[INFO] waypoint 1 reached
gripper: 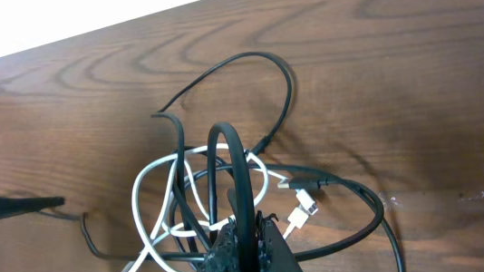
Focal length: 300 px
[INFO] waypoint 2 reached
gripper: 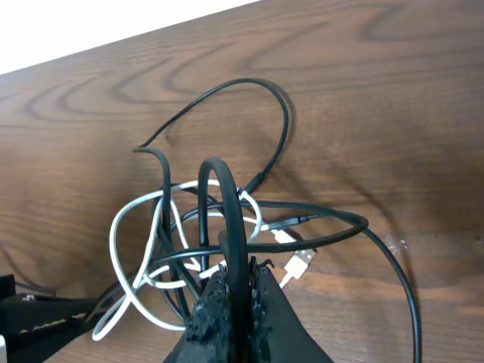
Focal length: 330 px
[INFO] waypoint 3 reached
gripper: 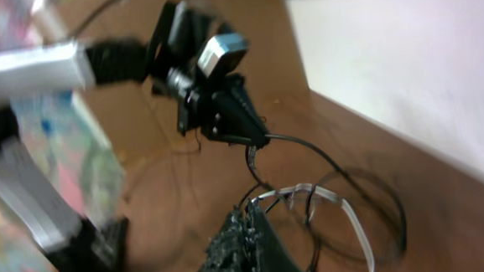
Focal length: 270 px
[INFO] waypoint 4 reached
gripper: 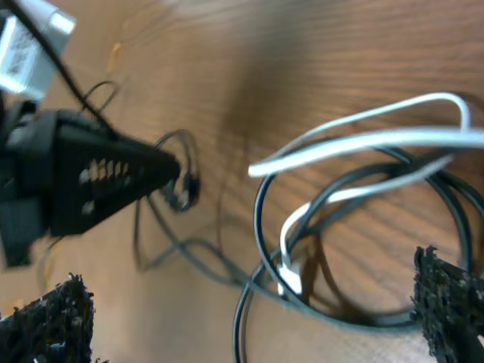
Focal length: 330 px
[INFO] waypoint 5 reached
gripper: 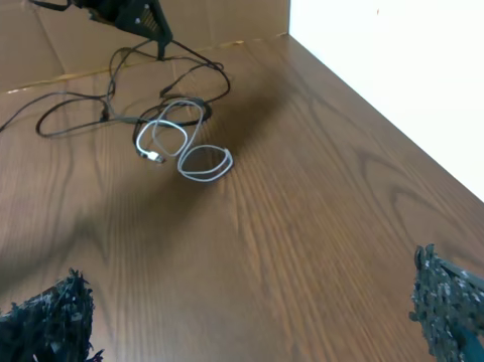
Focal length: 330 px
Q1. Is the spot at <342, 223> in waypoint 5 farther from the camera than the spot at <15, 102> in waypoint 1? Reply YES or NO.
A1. NO.

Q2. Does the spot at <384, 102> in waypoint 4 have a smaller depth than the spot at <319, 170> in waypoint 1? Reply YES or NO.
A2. YES.

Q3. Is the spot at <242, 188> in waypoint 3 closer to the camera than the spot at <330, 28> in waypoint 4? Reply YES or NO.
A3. NO.

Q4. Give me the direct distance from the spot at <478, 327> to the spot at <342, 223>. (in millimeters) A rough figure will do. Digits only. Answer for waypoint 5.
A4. 407

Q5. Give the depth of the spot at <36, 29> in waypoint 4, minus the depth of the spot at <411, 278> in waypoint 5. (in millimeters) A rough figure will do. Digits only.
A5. -255

